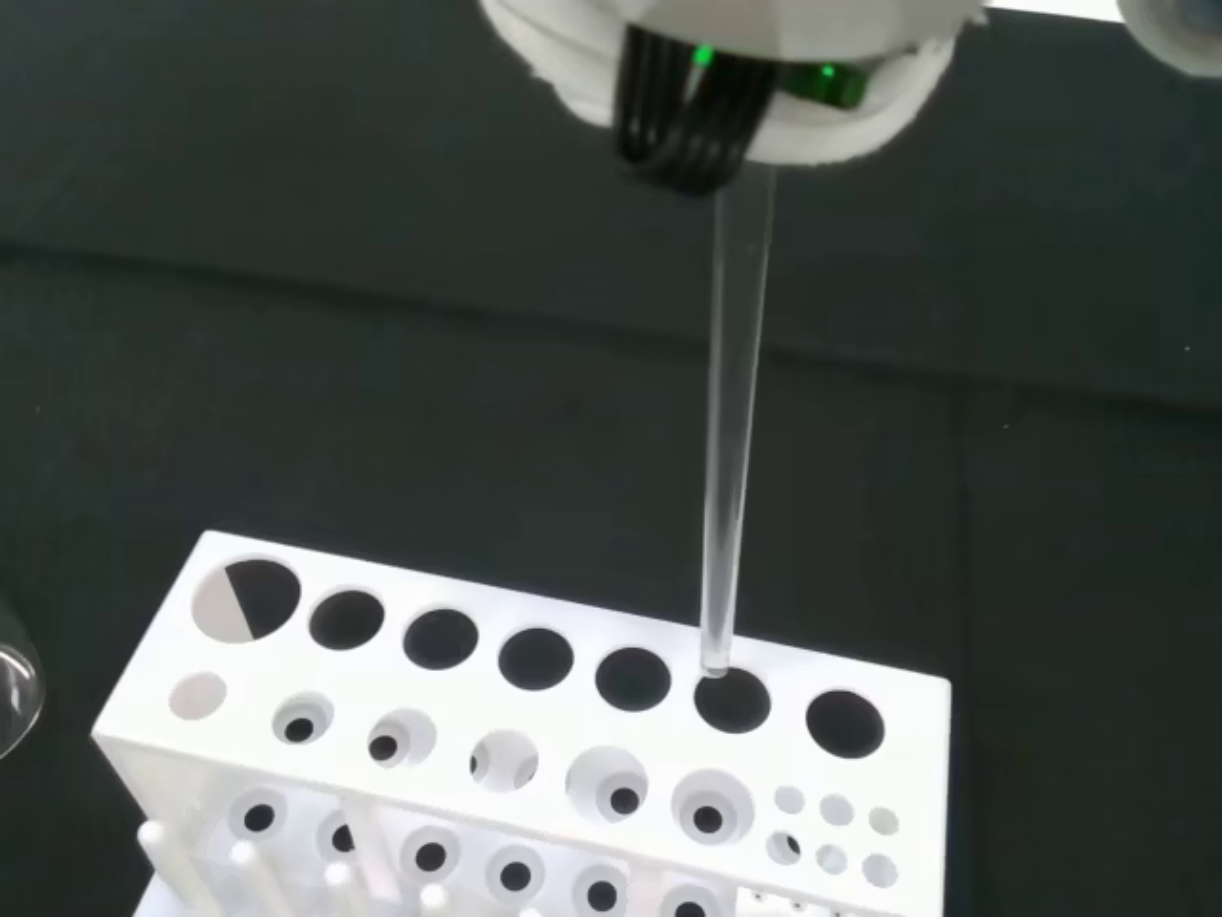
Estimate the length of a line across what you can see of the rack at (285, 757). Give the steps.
Actual span ≈ 23.5 cm
Opposite edges: (96, 724), (949, 724)
Span in the image = 949 − 96 = 853 px
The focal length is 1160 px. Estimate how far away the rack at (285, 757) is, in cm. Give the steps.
Distance from the camera = focal length × actual span / span in the image = 1160 × 23.5 / 853 = 32.0 cm
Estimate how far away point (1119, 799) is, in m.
0.41
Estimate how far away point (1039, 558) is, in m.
0.47
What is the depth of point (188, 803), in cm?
37.8
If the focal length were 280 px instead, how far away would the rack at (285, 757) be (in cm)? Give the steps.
Distance from the camera = focal length × actual span / span in the image = 280 × 23.5 / 853 = 7.7 cm
